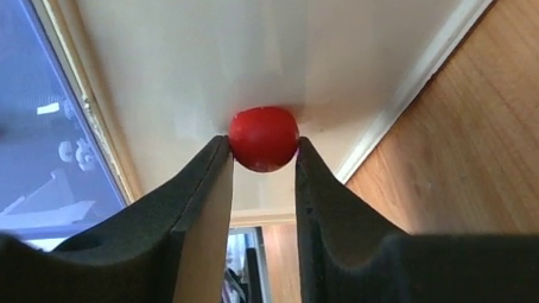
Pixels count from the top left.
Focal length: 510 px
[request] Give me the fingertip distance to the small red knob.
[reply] 2.1cm
